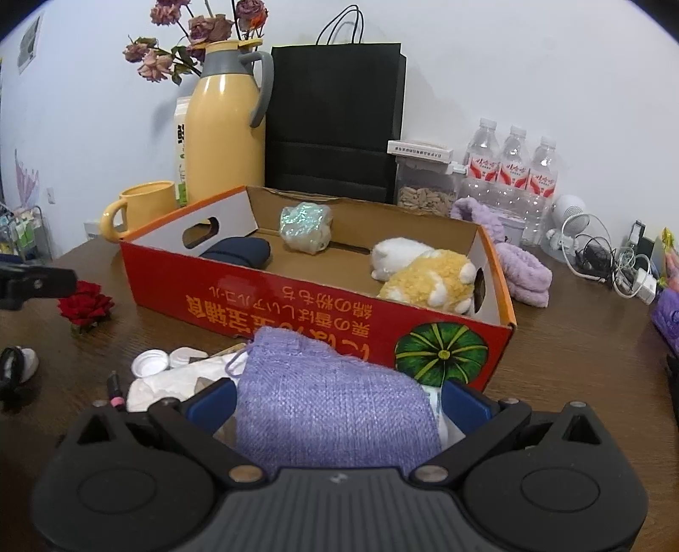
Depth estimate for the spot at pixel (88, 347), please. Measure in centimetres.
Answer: 21.8 centimetres
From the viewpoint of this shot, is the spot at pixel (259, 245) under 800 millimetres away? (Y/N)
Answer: Y
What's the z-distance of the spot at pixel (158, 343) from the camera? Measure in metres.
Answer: 0.236 metres
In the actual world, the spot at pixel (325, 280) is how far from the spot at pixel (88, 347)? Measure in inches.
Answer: 10.2 inches
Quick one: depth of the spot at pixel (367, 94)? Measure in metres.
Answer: 0.447 metres
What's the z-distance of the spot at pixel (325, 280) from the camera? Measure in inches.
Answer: 13.8 inches
